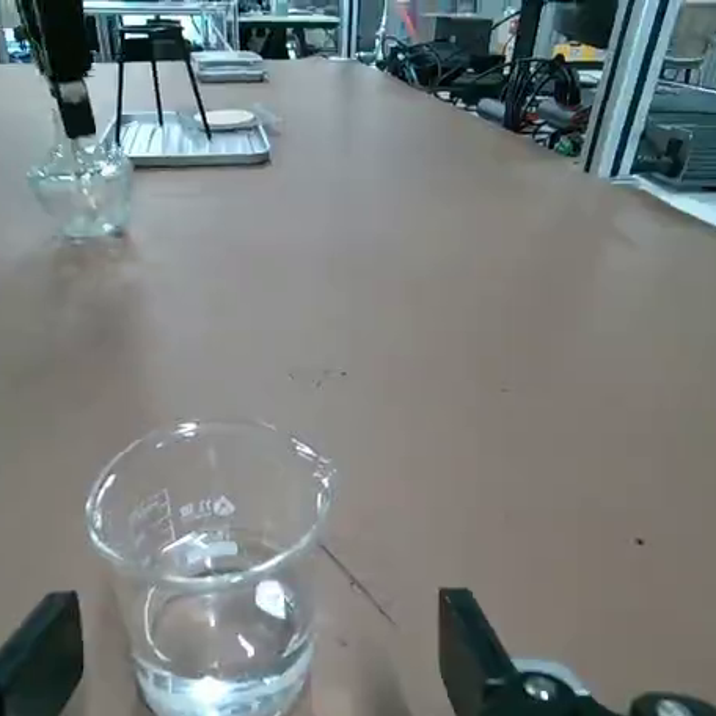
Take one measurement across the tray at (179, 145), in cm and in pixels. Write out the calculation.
Physical size ~ 18.3 cm
Edges: (121, 139), (267, 139)
Size in pixels = 267 - 121 = 146 px
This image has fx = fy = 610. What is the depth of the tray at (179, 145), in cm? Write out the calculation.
Distance from the camera = focal length * physical size / size in pixels = 610 * 18.3 / 146 = 76.5 cm
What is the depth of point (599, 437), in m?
0.284
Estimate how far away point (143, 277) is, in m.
0.427
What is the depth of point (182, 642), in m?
0.171
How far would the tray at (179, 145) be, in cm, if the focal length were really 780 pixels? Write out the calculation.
Distance from the camera = focal length * physical size / size in pixels = 780 * 18.3 / 146 = 97.8 cm
